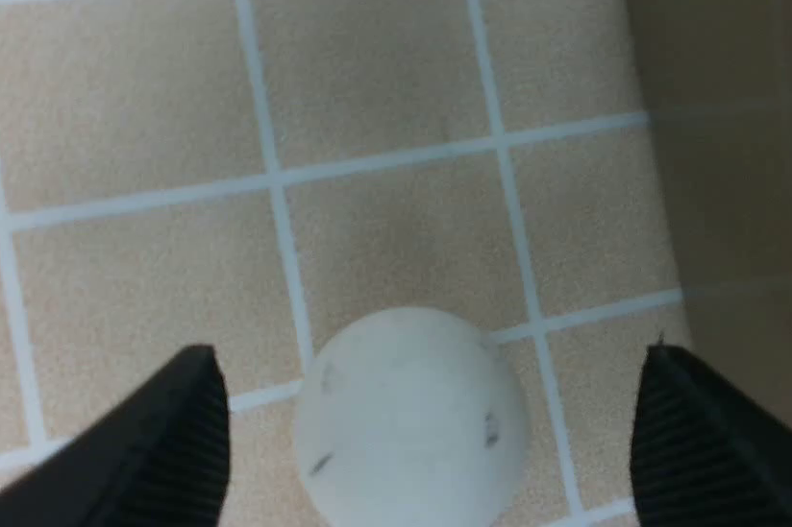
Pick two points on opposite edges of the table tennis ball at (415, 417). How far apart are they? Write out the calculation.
Actual span ~ 3.9 cm
Edges: (295, 417), (527, 417)
Apparent span = 527 - 295 = 232 px
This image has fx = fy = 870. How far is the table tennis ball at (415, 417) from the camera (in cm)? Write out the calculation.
Depth = focal length * actual span / apparent span = 870 * 3.9 / 232 = 14.6 cm
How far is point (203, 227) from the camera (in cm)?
16.4
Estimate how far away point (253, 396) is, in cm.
16.3
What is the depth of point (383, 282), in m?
0.17
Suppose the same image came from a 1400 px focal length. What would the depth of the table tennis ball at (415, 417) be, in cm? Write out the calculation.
Depth = focal length * actual span / apparent span = 1400 * 3.9 / 232 = 23.5 cm
